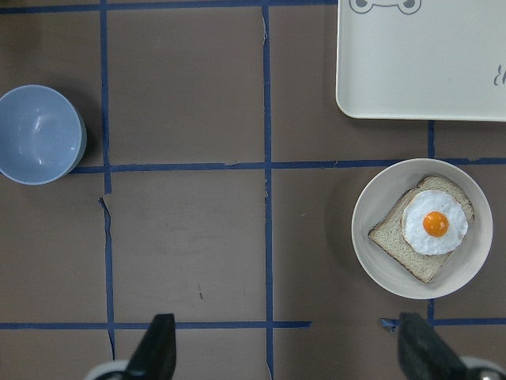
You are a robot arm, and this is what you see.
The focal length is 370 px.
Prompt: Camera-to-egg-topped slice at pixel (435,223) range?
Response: 508 millimeters

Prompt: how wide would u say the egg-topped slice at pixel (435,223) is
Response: 90 millimeters

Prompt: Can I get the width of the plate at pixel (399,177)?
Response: 197 millimeters

